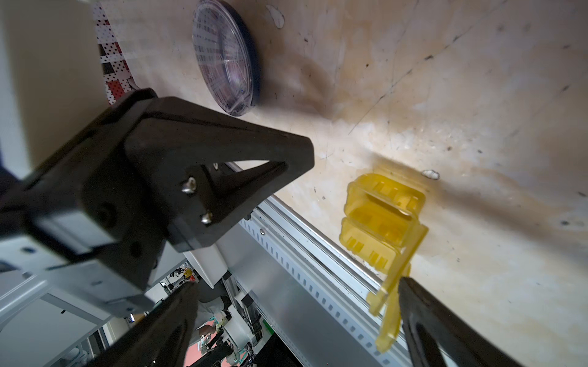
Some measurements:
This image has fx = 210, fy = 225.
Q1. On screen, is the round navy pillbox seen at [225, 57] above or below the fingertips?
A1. Above.

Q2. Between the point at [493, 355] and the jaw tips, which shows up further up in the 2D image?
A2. The jaw tips.

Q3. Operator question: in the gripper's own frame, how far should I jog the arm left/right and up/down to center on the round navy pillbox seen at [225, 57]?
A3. 5.3cm to the left and 9.6cm up.

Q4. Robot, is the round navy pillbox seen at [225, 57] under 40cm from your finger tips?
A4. Yes.

